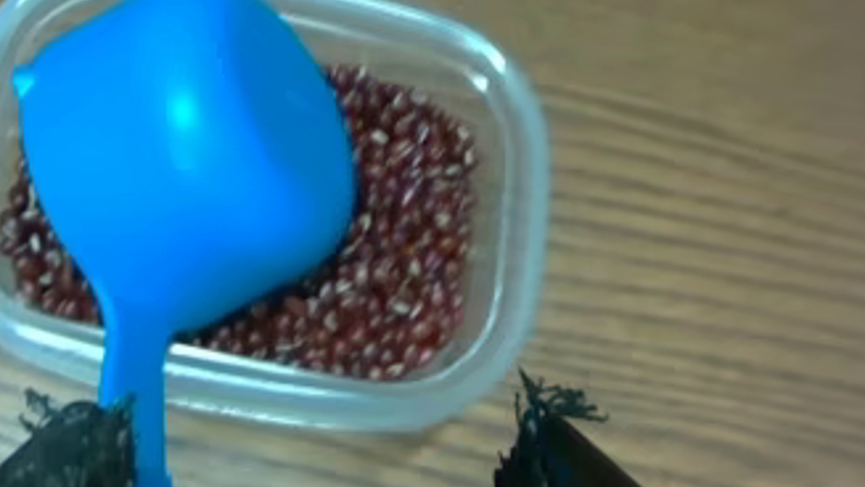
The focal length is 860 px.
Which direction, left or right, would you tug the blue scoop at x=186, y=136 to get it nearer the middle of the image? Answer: right
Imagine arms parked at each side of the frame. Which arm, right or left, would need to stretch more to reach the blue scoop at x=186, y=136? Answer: right
